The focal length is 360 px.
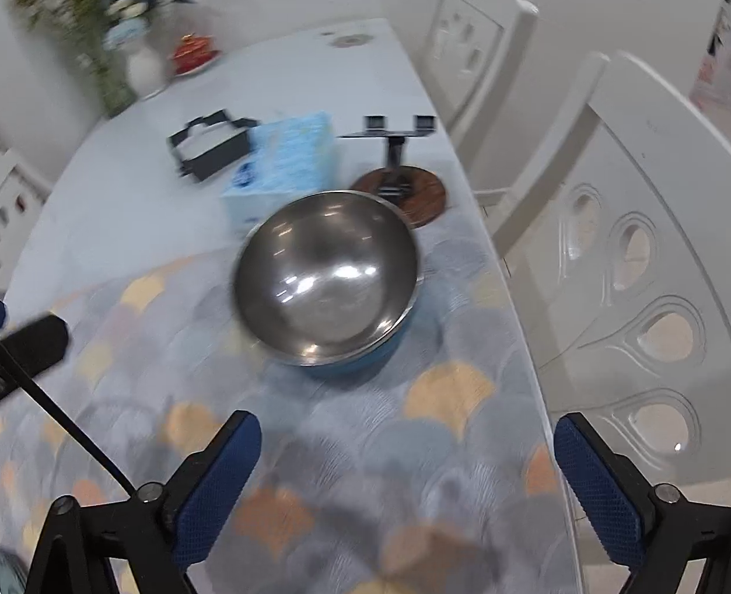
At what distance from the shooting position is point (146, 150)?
19.30 inches

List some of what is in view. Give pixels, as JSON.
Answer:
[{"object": "blue-patterned plate", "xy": [6, 590]}]

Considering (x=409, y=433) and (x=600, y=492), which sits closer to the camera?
(x=600, y=492)

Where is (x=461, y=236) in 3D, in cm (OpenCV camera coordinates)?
(7.7, -5.0, 28.4)

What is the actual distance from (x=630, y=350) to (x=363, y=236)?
0.205 m

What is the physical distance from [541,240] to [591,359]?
0.416ft

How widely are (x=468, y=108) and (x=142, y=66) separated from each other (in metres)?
0.717

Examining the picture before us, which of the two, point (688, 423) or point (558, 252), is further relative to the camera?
point (558, 252)

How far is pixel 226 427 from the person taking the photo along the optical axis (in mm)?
98

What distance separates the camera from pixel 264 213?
30.5cm

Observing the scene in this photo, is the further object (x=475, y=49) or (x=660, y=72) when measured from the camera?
(x=475, y=49)

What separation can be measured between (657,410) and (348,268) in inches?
9.52

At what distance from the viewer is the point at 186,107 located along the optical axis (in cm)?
54.9

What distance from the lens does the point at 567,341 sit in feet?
0.880

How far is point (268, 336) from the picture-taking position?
21.1 centimetres

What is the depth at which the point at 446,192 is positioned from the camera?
1.029ft

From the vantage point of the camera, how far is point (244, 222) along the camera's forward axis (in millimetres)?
316

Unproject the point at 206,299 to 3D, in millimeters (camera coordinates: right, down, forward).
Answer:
(-136, 1, 287)
